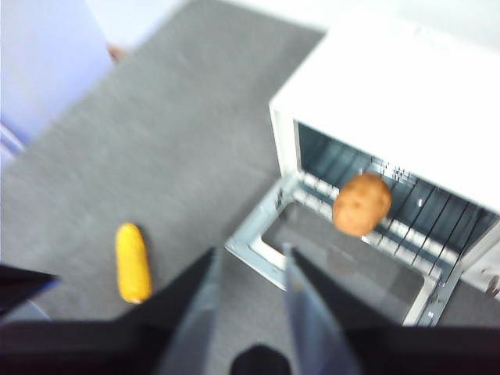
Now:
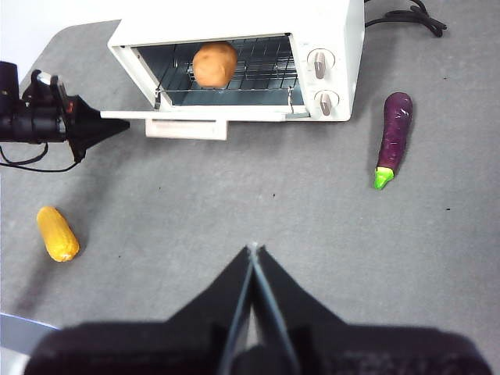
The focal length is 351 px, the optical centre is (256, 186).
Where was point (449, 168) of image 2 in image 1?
out of view
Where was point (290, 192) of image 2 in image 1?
hidden
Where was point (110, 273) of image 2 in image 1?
hidden
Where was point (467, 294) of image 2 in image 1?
out of view
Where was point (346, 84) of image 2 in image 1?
out of view
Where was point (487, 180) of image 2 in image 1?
out of view
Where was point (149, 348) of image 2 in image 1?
on the gripper
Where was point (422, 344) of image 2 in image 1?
on the gripper
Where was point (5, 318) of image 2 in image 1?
hidden
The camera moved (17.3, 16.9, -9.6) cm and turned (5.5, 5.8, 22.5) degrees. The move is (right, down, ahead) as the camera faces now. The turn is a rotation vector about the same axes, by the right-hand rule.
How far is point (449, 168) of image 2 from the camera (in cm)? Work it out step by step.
Same point in image 1: out of view, so can't triangulate
Estimated depth ~ 51.6 cm
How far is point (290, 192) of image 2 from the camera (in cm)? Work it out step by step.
Same point in image 1: hidden, so can't triangulate
Estimated depth ~ 56.6 cm
